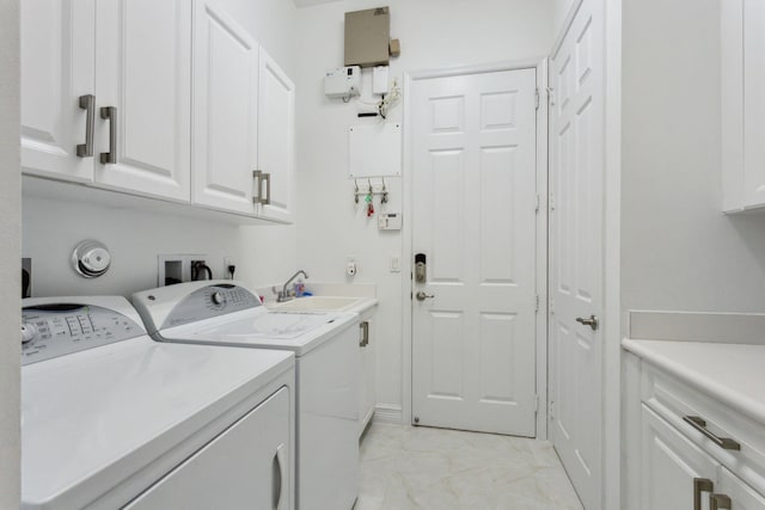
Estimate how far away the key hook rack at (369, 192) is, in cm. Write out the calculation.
Edge pixels: (353, 192), (388, 192)
Physical size ≈ 25.5 cm
Size in pixels = 388 − 353 = 35 px
Focal length ≈ 350 px
Distance = focal length × physical size ÷ size in pixels = 350 × 25.5 ÷ 35 = 255.0 cm
